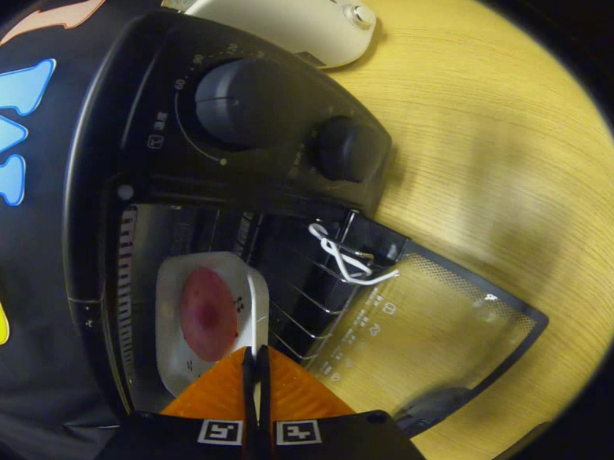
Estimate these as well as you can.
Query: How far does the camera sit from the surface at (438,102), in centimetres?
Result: 16.5 centimetres
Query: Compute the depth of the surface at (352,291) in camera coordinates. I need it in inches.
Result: 6.2 inches
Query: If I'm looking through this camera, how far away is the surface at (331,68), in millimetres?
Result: 234 millimetres
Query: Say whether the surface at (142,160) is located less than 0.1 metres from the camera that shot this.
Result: yes
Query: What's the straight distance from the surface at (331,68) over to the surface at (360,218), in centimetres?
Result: 21.9 centimetres
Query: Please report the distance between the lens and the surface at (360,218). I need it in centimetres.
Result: 15.6 centimetres
